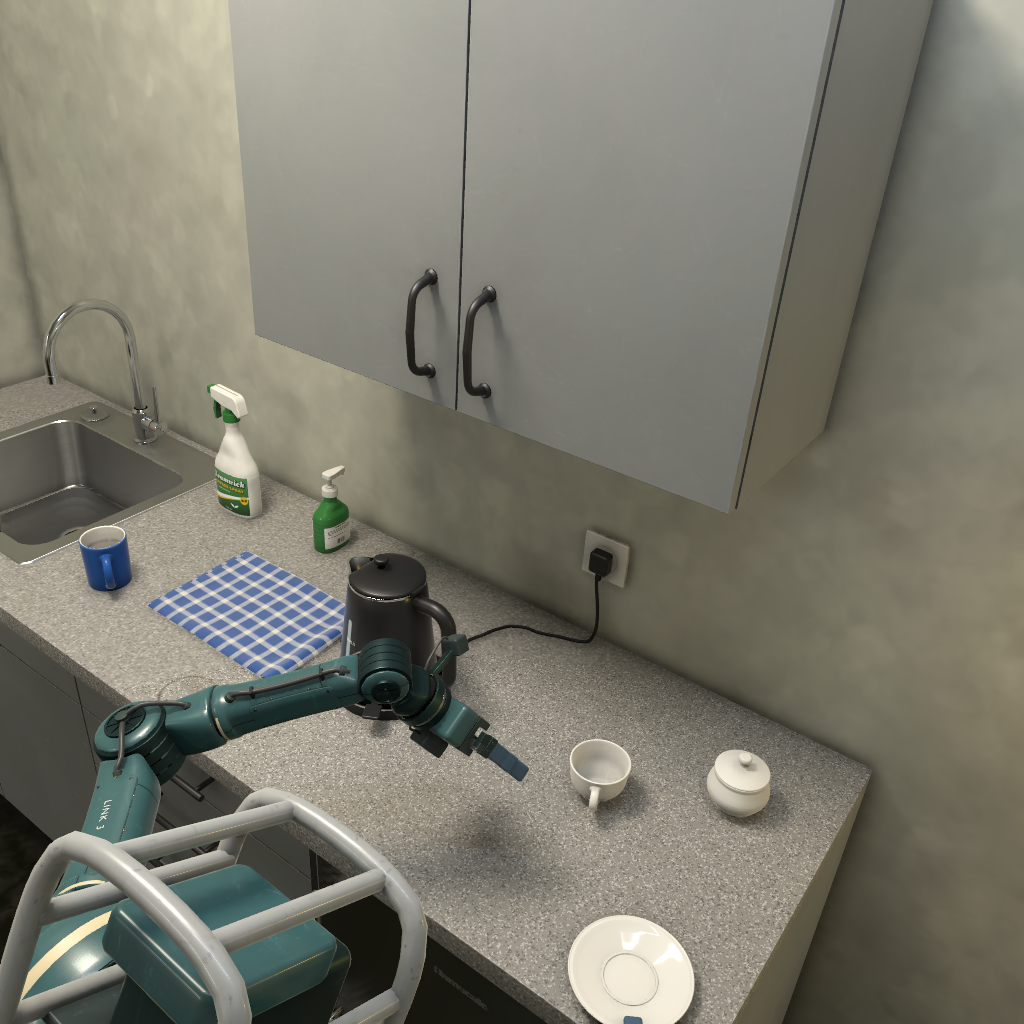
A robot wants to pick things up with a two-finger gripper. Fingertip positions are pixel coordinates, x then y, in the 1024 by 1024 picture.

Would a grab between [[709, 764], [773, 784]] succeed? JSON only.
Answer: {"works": true}

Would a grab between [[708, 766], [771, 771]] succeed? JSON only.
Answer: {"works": true}

